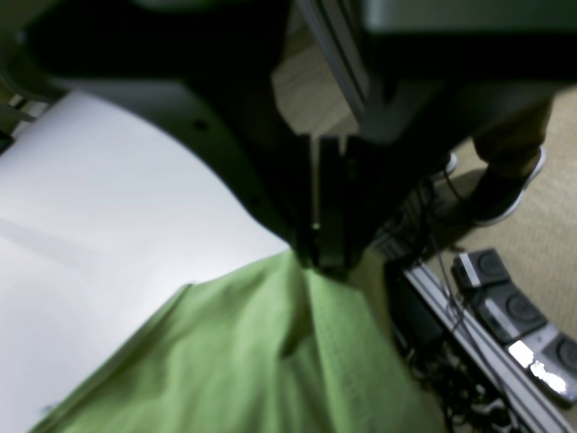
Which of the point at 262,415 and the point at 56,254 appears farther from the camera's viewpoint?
the point at 56,254

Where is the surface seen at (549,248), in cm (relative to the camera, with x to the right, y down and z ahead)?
(64.6, 7.8, 75.0)

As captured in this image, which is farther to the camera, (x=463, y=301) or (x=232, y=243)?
(x=463, y=301)

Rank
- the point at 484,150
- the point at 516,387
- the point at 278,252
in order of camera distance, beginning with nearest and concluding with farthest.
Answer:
the point at 278,252 < the point at 516,387 < the point at 484,150

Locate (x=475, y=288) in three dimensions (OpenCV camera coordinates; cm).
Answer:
(46.4, 17.9, 76.4)

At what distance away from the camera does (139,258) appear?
278 millimetres

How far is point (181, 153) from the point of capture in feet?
1.149

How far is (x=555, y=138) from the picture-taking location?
89.2 cm

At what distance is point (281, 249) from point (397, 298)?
2.391ft

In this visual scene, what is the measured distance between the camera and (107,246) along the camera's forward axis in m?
0.317

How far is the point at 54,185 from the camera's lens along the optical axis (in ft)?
1.582

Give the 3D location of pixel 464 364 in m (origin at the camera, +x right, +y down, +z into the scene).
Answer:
(0.390, 0.330, 0.688)

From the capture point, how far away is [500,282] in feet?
2.442

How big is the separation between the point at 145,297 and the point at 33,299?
16.1cm

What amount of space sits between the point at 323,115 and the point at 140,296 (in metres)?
1.414

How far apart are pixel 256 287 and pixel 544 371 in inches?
28.86

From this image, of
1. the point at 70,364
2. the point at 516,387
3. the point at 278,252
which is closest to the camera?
the point at 278,252

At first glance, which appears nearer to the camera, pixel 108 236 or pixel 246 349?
pixel 246 349

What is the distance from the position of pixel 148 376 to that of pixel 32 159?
605 mm

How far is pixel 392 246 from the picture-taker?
3.055 feet

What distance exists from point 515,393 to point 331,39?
30.08 inches

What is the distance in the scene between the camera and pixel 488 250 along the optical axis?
799mm

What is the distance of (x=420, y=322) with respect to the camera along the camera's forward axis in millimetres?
775
